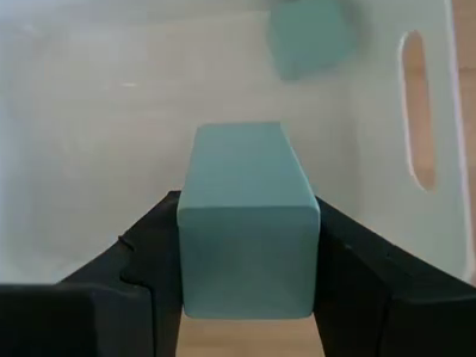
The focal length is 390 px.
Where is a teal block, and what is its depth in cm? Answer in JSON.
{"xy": [247, 207], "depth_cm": 7.8}
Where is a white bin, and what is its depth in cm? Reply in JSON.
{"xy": [82, 36], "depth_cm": 20.4}
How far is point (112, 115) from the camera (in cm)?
20.8
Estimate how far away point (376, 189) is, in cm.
19.9
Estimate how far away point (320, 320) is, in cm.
8.6
